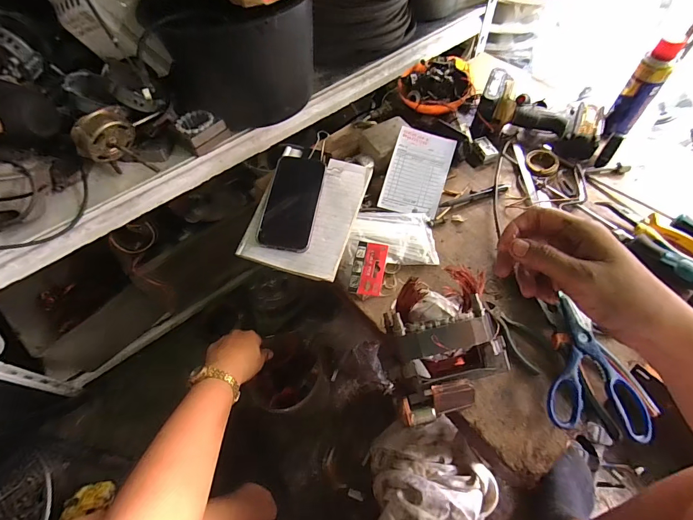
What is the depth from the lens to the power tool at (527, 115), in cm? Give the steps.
Opposite edges: (478, 101), (601, 140)
True size parallel to the image plane ≈ 23.8 cm
Size in pixels = √((601 - 478)² + (140 - 101)²) = 129 px
Focal length ≈ 360 px
Distance = focal length · true size / size in pixels = 360 · 23.8 / 129 = 66.4 cm
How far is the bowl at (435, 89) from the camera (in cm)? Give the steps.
Opposite edges: (397, 87), (474, 87)
True size parallel to the image plane ≈ 15.2 cm
Size in pixels = 474 - 397 = 77 px
Distance = focal length · true size / size in pixels = 360 · 15.2 / 77 = 71.1 cm
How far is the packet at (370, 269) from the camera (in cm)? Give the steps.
Opposite edges: (373, 242), (363, 297)
True size parallel to the image plane ≈ 8.0 cm
Size in pixels = √((373 - 363)² + (297 - 242)²) = 56 px
Distance = focal length · true size / size in pixels = 360 · 8.0 / 56 = 51.4 cm
